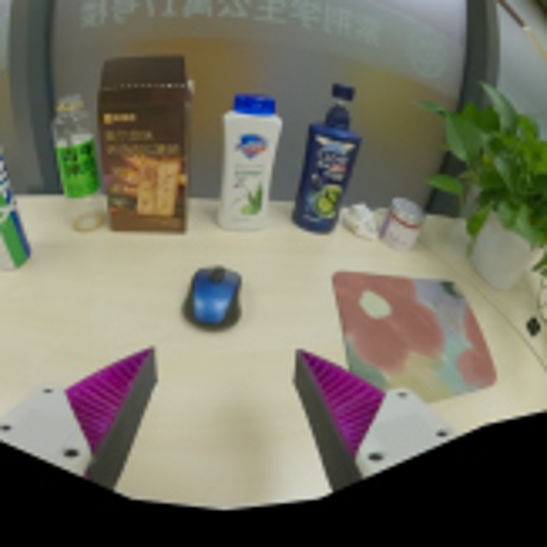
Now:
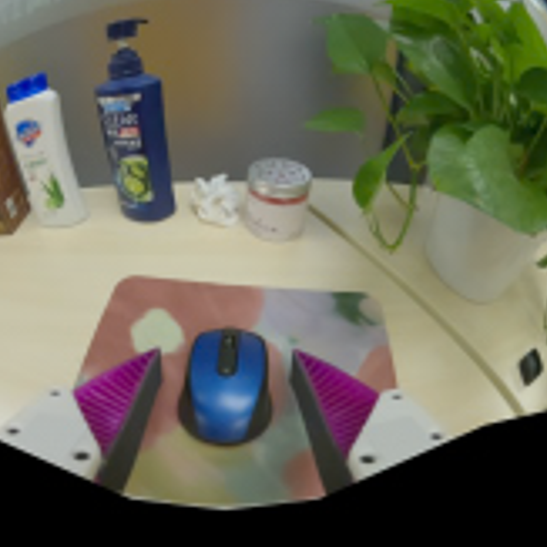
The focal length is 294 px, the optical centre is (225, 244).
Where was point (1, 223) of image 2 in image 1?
[178, 220]
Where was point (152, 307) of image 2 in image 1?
[364, 290]
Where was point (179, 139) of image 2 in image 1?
hidden
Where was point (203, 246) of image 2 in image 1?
[366, 252]
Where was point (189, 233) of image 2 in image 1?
[351, 242]
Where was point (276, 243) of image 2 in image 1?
[402, 252]
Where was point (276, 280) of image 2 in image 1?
[413, 274]
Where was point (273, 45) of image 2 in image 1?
[382, 109]
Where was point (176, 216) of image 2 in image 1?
[337, 230]
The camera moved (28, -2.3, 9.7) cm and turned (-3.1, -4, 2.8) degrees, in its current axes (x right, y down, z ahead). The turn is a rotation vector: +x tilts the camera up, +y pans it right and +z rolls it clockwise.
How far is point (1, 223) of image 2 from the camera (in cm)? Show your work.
Match in image 1: (178, 220)
Lens distortion: too large to triangulate
Estimated depth ≈ 32.9 cm
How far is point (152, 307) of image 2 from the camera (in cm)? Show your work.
Match in image 1: (364, 290)
Lens distortion: too large to triangulate
Estimated depth ≈ 25.5 cm
